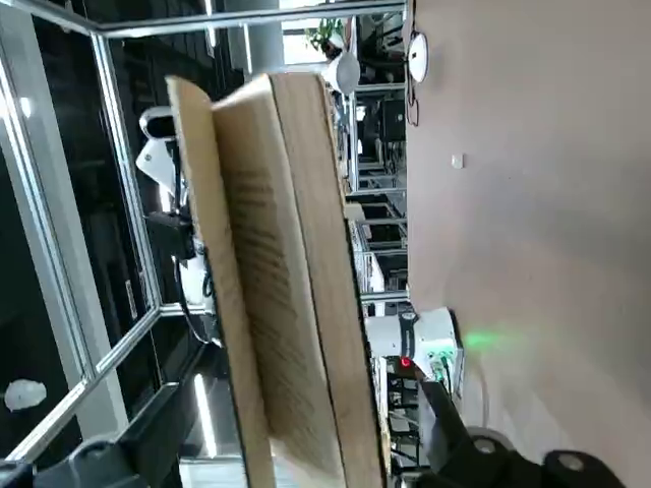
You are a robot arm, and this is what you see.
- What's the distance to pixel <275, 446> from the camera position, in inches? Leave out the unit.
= 7.1
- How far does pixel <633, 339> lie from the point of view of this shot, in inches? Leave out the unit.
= 16.5
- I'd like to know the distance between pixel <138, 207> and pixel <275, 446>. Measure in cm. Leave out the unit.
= 173.2
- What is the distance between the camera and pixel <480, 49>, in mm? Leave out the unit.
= 793
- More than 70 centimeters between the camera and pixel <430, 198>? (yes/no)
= Yes.
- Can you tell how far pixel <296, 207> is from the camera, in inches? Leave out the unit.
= 5.4
